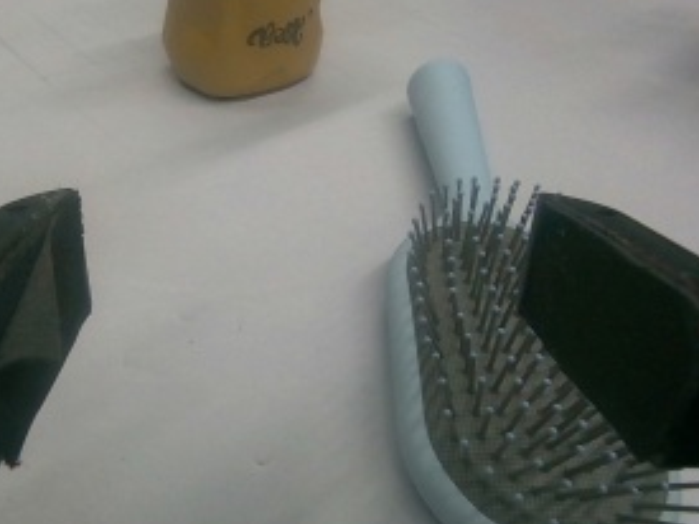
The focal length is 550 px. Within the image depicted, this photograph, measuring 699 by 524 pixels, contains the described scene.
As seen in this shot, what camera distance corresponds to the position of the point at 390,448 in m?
0.220

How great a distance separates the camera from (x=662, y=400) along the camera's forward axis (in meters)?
0.082

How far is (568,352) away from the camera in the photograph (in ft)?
0.332

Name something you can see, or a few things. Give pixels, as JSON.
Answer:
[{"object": "bristles", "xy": [474, 344]}]

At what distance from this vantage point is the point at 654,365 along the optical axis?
0.274 ft

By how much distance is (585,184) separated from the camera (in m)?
0.378
